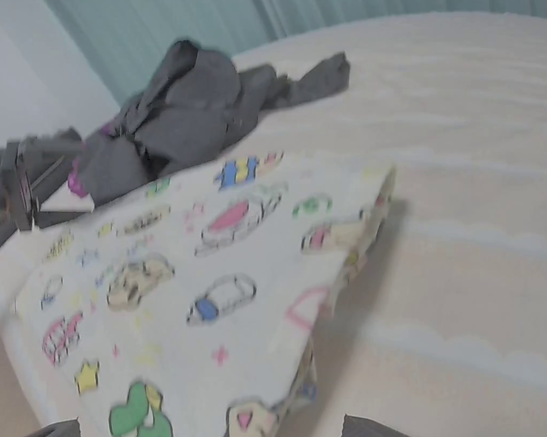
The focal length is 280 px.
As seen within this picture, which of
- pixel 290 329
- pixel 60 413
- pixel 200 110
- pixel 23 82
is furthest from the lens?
pixel 23 82

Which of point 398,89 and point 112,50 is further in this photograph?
point 112,50

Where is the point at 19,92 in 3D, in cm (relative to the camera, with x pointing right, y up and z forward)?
(-197.6, 121.0, 166.6)

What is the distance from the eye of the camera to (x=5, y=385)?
857mm

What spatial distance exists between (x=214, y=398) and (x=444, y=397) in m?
0.099

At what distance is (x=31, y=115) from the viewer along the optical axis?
1764mm

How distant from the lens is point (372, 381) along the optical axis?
0.364 feet

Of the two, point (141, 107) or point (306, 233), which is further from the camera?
point (141, 107)

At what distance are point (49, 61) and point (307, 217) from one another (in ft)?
8.452

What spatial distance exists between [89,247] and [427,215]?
0.276 meters

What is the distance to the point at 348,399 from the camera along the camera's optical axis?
107 millimetres

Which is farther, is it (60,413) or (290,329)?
(60,413)

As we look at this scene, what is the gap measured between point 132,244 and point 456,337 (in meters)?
0.220

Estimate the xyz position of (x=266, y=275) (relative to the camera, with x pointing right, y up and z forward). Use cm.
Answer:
(-0.3, -2.7, 13.5)

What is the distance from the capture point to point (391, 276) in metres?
0.154

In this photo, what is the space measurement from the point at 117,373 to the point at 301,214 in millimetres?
135

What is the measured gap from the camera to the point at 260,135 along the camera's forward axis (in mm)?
370

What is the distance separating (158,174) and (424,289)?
332mm

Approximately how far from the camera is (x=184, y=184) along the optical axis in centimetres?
25.2

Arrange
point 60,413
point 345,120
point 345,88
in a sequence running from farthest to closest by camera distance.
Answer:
point 345,88
point 345,120
point 60,413

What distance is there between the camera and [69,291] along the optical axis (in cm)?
18.2

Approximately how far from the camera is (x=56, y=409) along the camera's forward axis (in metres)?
0.133

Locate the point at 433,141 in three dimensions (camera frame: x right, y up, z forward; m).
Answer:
(0.143, 0.072, 0.242)
